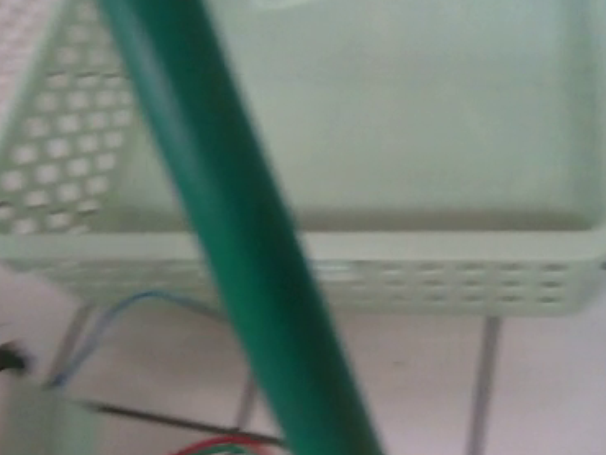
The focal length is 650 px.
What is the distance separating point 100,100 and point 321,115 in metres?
0.114

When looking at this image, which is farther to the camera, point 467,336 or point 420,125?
point 420,125

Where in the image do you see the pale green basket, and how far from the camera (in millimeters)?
[333, 257], 215 millimeters

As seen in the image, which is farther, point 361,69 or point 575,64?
point 361,69

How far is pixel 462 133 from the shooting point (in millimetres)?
324

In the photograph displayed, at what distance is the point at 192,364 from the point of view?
0.301m

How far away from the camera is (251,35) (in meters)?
0.407

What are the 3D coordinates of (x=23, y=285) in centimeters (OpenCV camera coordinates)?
(-14.4, 3.1, 35.3)

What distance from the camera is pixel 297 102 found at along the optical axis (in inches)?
14.46

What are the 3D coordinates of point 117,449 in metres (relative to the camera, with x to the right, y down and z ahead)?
(-0.081, 0.098, 0.289)

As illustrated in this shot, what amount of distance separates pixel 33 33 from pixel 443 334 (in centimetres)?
35.1

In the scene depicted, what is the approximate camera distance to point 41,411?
5.58 inches

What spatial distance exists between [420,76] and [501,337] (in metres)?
0.157

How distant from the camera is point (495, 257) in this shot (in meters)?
0.199

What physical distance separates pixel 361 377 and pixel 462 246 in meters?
0.096

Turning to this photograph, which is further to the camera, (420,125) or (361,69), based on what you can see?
(361,69)

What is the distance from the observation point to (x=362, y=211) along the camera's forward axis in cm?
31.7

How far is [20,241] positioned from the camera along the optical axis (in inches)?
10.00

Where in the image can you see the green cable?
(235,225)
